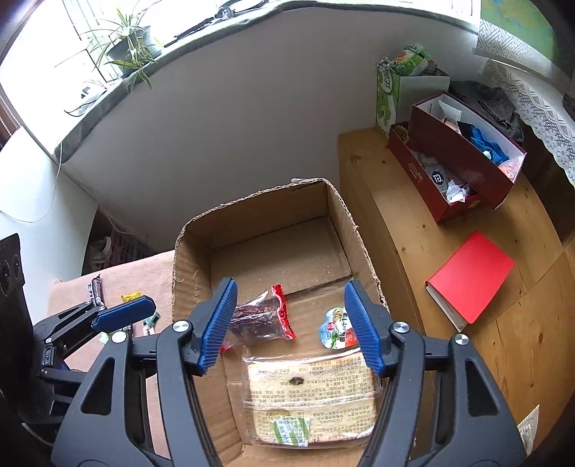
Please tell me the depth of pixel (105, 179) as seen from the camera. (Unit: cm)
around 58.3 centimetres
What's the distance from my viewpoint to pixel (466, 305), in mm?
around 319 millimetres
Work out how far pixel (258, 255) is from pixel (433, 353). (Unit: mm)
around 208 millimetres
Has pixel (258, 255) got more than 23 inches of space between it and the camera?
nope
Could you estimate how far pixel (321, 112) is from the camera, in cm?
around 60.3 centimetres
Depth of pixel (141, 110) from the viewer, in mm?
around 445 millimetres
